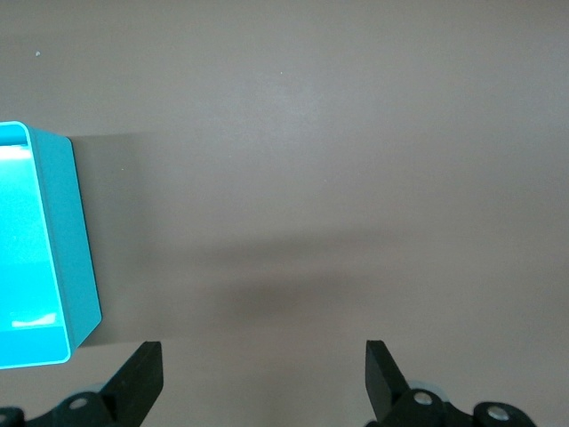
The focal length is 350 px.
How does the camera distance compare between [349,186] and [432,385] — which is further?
[432,385]

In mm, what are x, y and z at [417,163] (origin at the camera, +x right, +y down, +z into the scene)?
(202, -84, 533)

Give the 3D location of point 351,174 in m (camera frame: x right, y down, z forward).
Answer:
(0.100, -0.066, 0.535)

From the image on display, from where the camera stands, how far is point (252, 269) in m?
0.555

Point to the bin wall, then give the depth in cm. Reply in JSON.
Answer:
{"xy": [76, 240], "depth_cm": 50.2}

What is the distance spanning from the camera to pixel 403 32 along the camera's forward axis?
0.504 m

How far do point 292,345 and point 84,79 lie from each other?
1.727 feet

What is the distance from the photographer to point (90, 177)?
530mm

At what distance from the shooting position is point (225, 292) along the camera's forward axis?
56.1 cm

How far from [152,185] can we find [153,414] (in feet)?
1.305

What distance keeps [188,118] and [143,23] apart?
14.8cm

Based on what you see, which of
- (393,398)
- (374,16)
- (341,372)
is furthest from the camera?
(341,372)

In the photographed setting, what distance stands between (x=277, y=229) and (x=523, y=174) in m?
0.397

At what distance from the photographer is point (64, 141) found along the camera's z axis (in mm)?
498

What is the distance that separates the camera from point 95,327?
0.535 metres

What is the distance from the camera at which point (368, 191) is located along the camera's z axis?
1.769 feet

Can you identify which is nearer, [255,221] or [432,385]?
[255,221]

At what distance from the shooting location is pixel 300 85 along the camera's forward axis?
1.685 feet
